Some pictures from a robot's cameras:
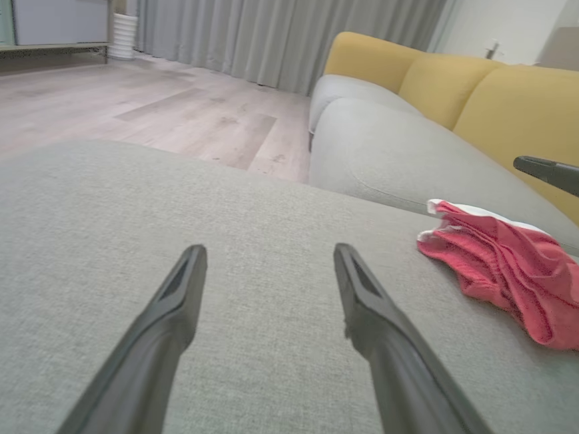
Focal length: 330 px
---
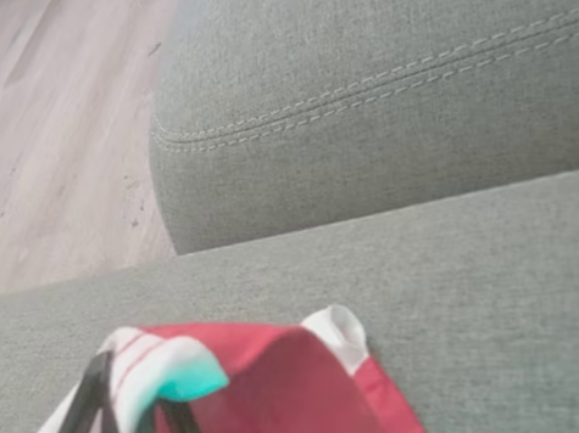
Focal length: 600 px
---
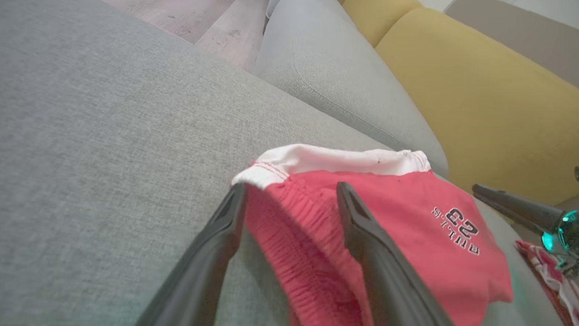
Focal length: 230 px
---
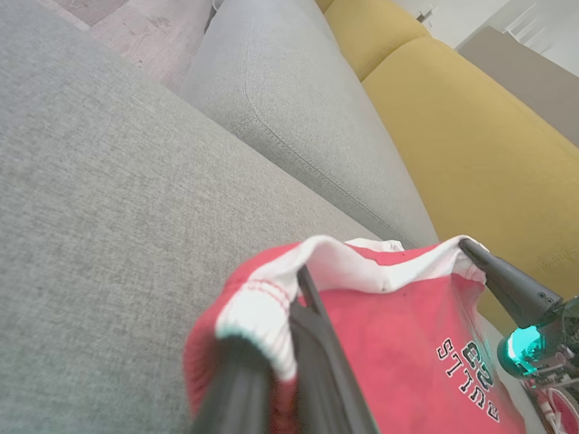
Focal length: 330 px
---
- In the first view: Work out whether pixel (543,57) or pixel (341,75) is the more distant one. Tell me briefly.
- That's pixel (341,75).
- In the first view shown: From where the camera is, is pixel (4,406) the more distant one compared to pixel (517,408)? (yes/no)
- no
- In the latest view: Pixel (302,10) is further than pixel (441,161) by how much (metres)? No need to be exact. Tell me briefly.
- Estimated 0.3m.
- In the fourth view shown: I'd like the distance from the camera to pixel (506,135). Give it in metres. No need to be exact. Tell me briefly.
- Looks like 0.8m.
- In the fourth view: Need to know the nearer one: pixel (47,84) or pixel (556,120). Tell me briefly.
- Pixel (47,84) is nearer.
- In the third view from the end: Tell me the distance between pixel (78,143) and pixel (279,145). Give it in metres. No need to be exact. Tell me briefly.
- ~0.9m
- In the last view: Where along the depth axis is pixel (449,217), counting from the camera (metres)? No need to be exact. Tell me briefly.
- Somewhere near 0.8m.
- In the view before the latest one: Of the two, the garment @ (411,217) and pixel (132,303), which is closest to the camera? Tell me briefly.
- Should be pixel (132,303).
